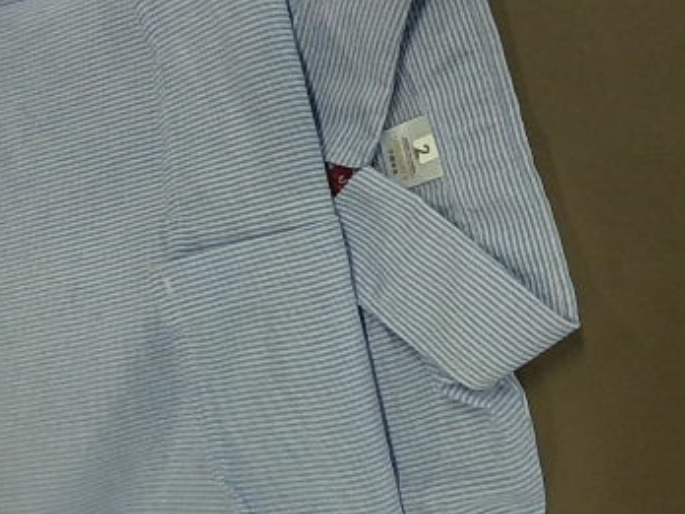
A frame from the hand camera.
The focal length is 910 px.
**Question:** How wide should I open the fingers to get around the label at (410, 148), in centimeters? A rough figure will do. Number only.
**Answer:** 2

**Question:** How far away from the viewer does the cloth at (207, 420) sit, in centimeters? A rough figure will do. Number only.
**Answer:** 37

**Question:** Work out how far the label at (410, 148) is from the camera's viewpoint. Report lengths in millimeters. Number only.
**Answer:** 346

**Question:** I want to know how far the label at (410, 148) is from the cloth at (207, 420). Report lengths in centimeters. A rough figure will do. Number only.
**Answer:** 14

